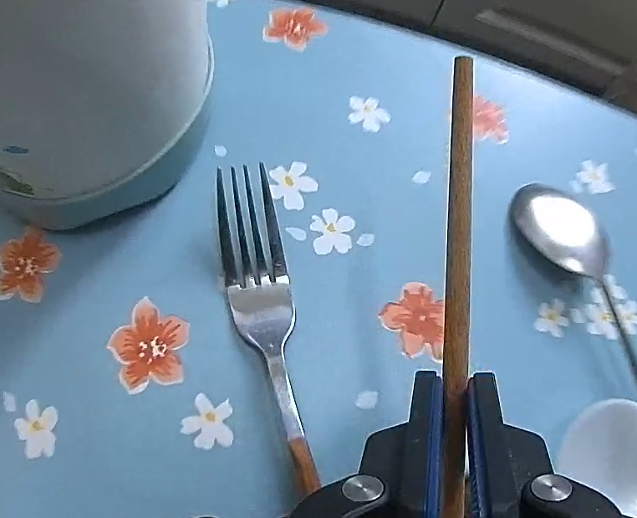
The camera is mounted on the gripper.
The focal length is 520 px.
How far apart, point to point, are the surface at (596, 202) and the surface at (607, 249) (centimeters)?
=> About 3.3 cm.
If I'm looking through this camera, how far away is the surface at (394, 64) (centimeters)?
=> About 23.0 cm.
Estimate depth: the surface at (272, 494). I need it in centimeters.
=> About 16.0 cm.
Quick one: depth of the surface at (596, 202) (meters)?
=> About 0.217 m.
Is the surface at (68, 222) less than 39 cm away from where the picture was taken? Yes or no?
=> Yes.
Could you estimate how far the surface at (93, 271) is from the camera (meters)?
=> About 0.181 m.
